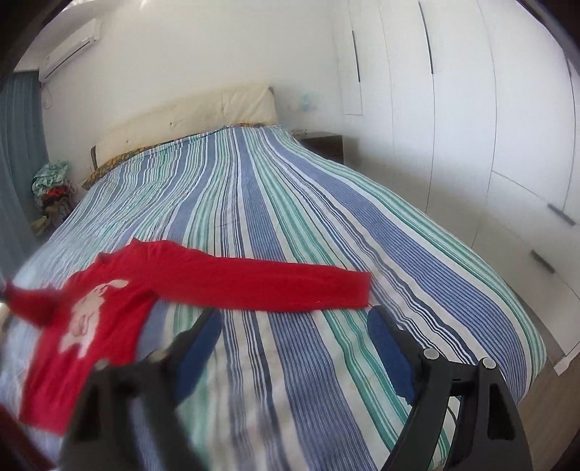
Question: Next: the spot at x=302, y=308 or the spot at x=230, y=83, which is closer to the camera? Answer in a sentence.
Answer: I'd say the spot at x=302, y=308.

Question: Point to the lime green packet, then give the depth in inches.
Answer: I don't see the lime green packet anywhere in the frame.

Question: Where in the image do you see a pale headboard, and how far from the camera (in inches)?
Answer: x=188, y=112, 52.2 in

